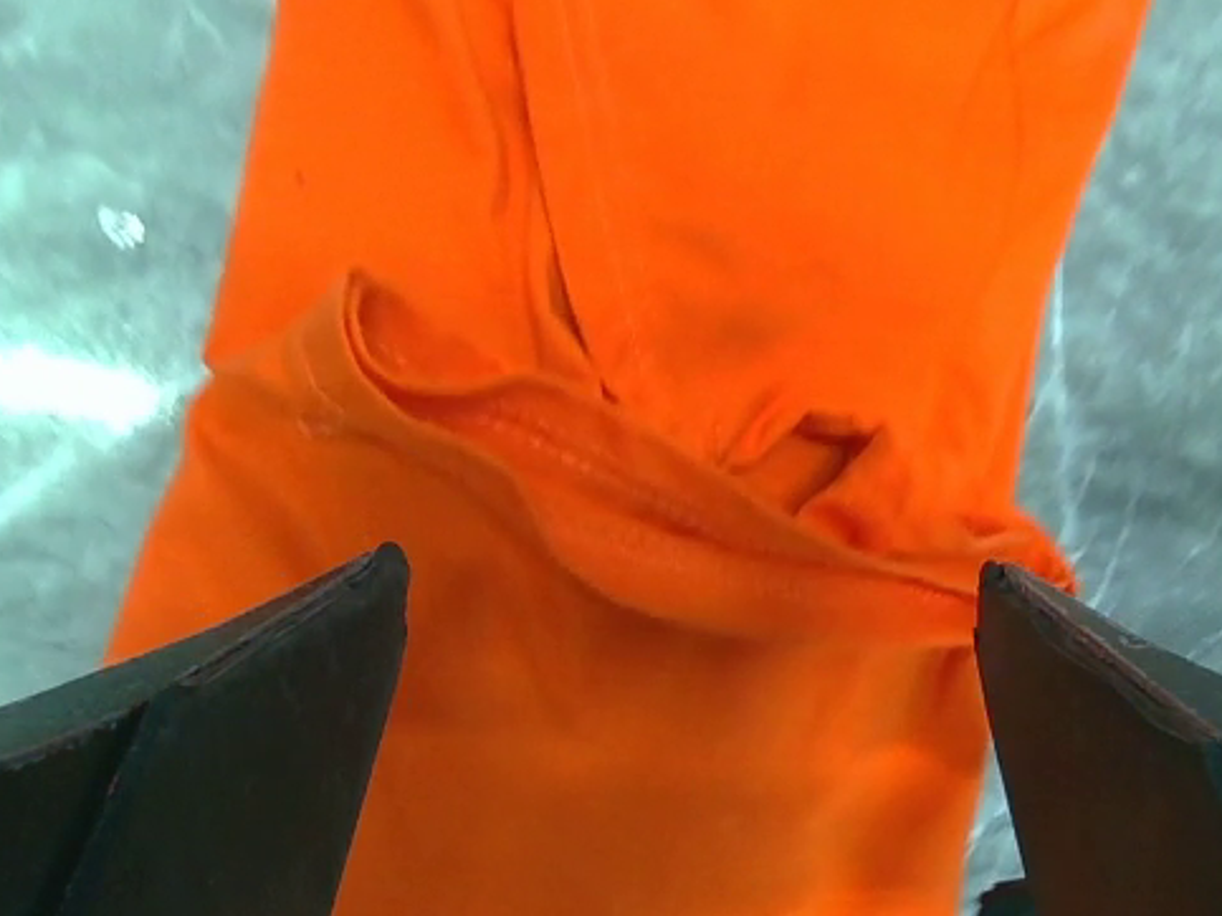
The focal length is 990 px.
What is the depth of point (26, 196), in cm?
18.5
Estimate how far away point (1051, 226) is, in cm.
28.2
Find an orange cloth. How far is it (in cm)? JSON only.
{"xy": [671, 163], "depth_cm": 22.6}
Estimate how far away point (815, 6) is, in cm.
26.0
